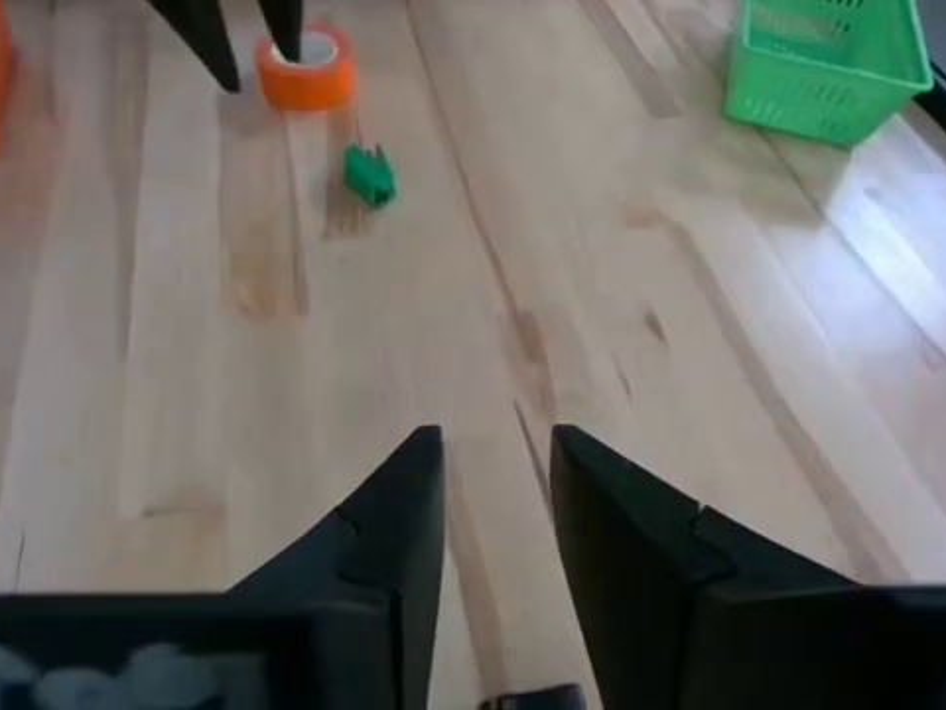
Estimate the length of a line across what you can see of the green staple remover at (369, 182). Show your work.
Actual size ≈ 3.2 cm
Opposite edges: (369, 150), (369, 206)
Size in the image = 206 − 150 = 56 px
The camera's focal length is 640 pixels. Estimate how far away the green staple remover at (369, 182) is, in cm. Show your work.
Depth = focal length × actual size / size in the image = 640 × 3.2 / 56 = 36.6 cm
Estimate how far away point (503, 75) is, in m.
0.444
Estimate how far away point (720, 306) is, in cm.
34.0
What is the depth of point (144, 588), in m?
0.243
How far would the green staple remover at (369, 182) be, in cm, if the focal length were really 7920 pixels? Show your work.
Depth = focal length × actual size / size in the image = 7920 × 3.2 / 56 = 452.6 cm
